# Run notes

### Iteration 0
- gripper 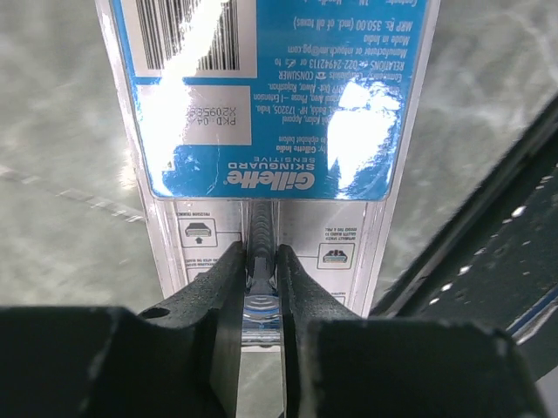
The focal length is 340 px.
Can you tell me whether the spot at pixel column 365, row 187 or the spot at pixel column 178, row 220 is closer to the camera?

The spot at pixel column 365, row 187

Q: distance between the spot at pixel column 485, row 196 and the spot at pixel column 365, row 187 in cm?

7.7 centimeters


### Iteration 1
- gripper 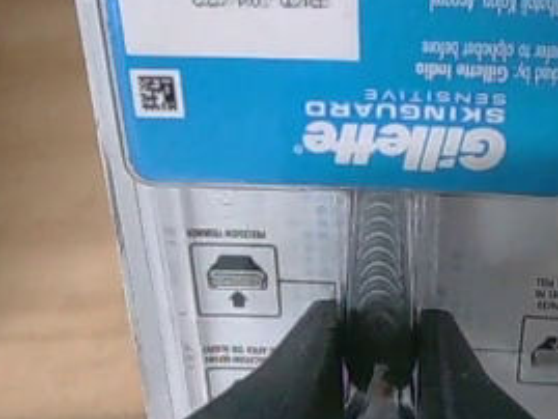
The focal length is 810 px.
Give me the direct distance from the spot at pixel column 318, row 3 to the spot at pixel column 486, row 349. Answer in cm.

7.5 centimeters

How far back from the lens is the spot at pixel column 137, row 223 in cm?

14.1 centimeters

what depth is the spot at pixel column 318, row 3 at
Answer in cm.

10.4 centimeters

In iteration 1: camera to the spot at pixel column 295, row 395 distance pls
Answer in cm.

9.9 centimeters

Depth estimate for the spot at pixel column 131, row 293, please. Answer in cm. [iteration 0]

16.9 centimeters

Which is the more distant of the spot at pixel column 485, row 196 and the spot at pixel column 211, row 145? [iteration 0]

The spot at pixel column 485, row 196

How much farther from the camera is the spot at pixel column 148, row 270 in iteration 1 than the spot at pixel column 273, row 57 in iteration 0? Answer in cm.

5.6 centimeters

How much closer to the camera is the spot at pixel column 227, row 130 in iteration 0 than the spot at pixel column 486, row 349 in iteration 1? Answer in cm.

4.5 centimeters

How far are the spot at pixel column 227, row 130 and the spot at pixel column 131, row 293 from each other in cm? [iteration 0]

11.0 centimeters

